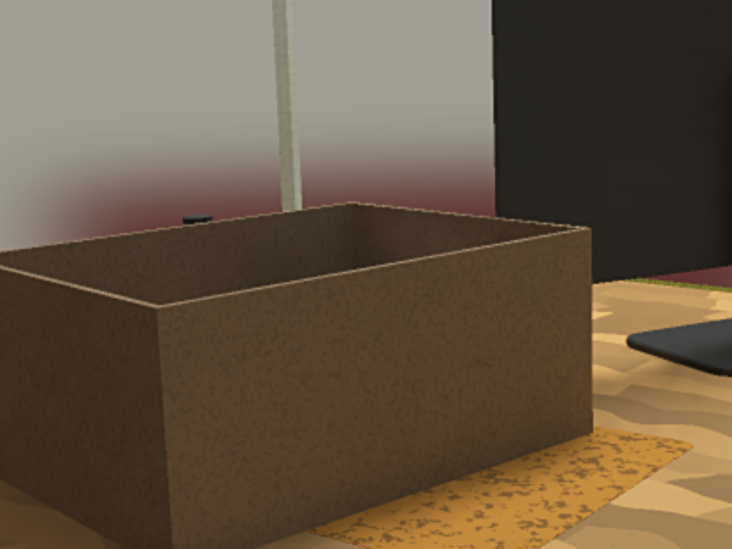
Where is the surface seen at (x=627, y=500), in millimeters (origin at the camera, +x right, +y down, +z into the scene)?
(183, 158, 884)

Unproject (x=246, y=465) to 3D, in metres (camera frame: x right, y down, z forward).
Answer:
(-0.077, 0.123, 0.812)

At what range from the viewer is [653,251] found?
1.225m

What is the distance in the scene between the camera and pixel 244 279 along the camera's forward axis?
1.155m

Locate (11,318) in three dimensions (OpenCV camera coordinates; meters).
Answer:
(-0.258, 0.032, 0.919)

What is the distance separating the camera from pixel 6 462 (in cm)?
96.4

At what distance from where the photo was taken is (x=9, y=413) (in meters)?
0.946

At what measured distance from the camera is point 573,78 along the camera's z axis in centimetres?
115.6

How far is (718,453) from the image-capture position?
3.204 ft

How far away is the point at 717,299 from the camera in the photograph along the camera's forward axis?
60.71 inches

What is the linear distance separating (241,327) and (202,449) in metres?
0.080

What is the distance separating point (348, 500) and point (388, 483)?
0.122 ft

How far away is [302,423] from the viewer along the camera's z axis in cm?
83.8

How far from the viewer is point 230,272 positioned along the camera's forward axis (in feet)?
3.753
